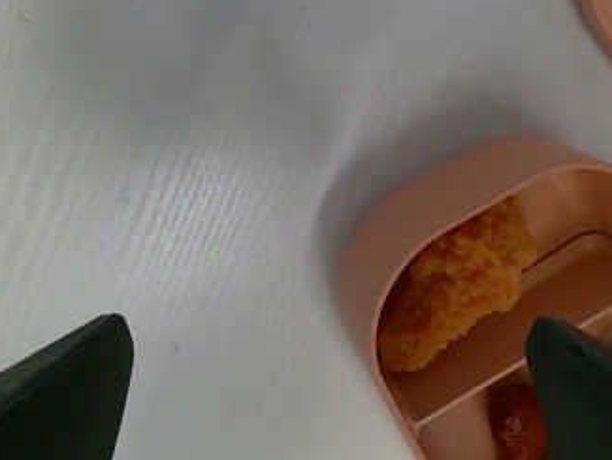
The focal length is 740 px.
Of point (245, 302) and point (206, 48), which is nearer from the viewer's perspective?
point (206, 48)

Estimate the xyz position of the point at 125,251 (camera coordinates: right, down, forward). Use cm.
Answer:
(-5.5, 0.7, 22.5)

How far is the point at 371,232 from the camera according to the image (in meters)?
0.230

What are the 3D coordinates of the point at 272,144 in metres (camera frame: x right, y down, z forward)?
(-0.010, -0.026, 0.224)

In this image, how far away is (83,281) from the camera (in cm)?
22.6

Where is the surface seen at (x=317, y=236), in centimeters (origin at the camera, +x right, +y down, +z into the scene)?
(0.4, 0.2, 24.0)

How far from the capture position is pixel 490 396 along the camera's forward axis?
275mm

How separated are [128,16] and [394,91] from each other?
3.20 inches

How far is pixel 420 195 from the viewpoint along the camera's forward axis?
22.6 centimetres

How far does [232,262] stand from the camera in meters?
0.236

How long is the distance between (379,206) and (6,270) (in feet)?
0.376

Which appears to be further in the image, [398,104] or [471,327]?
[471,327]

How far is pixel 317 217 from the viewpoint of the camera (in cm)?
23.7

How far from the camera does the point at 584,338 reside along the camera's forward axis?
127mm

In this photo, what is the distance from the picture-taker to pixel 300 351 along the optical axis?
25.5 cm

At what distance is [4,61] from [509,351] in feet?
0.574

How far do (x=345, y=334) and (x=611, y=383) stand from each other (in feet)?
0.505

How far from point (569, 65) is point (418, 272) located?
87mm

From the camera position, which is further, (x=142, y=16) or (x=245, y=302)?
(x=245, y=302)

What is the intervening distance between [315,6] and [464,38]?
0.049m

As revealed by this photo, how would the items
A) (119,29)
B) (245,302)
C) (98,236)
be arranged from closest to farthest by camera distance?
(119,29)
(98,236)
(245,302)

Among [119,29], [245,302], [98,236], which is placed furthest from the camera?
[245,302]

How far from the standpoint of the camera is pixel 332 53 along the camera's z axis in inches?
8.60
